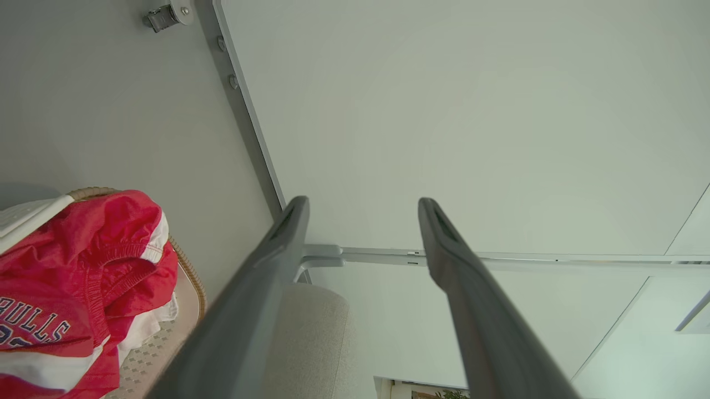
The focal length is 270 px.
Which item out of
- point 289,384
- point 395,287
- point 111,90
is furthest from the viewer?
point 395,287

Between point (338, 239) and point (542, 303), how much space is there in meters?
0.79

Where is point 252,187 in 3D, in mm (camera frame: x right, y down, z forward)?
(-348, -77, 901)

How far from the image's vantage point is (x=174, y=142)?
601 mm

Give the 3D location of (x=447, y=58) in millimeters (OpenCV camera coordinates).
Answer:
(207, -346, 607)

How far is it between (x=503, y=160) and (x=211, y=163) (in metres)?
0.78

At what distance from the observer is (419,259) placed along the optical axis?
0.98m

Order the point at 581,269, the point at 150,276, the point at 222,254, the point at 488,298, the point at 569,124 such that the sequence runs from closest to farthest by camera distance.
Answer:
the point at 488,298
the point at 150,276
the point at 569,124
the point at 222,254
the point at 581,269

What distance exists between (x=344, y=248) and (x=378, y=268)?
15.7 cm

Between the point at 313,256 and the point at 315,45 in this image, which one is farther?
the point at 313,256

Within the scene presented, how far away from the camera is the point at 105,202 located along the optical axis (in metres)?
0.29

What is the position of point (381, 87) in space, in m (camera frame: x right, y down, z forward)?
(0.063, -0.305, 0.669)

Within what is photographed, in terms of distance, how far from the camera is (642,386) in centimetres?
116.0

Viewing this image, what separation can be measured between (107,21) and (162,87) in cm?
14.1

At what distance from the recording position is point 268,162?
32.96 inches

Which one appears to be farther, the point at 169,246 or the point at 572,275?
the point at 572,275

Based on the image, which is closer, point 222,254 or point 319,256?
point 222,254

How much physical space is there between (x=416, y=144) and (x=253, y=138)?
0.48 metres

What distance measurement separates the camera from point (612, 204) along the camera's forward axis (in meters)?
0.72

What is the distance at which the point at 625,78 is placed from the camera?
54.6cm

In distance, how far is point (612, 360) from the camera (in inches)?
42.71

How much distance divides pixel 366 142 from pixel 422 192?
0.22 m

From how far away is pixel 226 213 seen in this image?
30.26 inches
